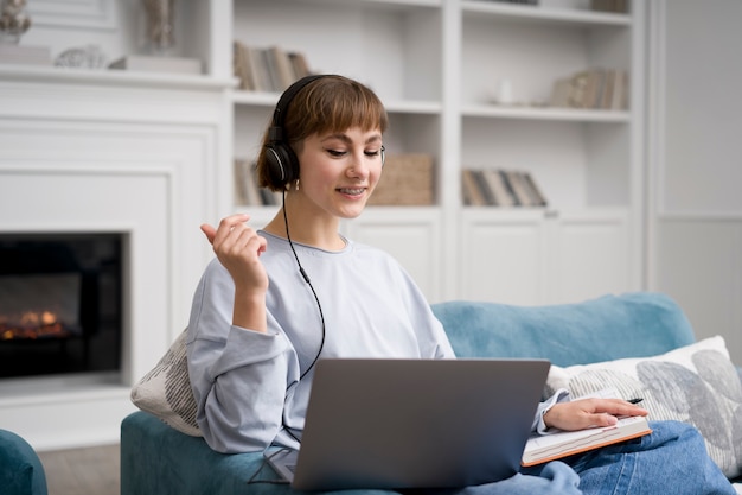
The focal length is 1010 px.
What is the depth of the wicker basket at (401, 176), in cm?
466.4
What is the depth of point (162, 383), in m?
1.737
